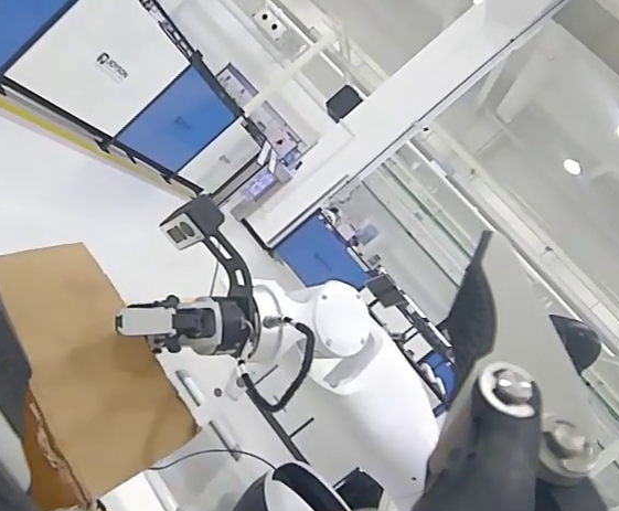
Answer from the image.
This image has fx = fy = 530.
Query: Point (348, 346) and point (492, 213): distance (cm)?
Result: 818 cm
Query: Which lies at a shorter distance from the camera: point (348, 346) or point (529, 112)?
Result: point (348, 346)
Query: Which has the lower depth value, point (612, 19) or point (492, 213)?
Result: point (612, 19)
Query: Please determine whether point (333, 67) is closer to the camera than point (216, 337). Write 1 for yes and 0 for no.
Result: 0
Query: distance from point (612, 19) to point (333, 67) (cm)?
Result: 334 cm
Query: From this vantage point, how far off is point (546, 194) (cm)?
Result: 823 cm
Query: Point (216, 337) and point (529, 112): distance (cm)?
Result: 843 cm
